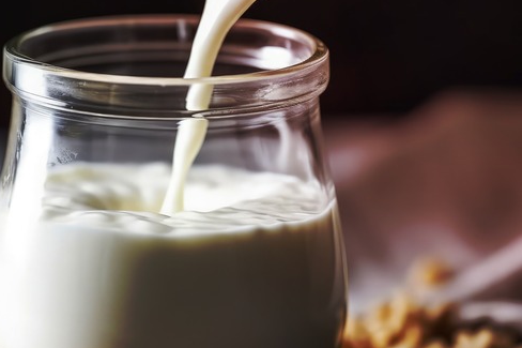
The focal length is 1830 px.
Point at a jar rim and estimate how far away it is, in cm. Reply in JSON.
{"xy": [254, 81], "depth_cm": 40.8}
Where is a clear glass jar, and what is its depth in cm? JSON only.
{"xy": [146, 270], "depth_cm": 40.4}
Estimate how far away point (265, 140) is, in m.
0.43
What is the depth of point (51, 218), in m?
0.41
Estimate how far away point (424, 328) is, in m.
0.51
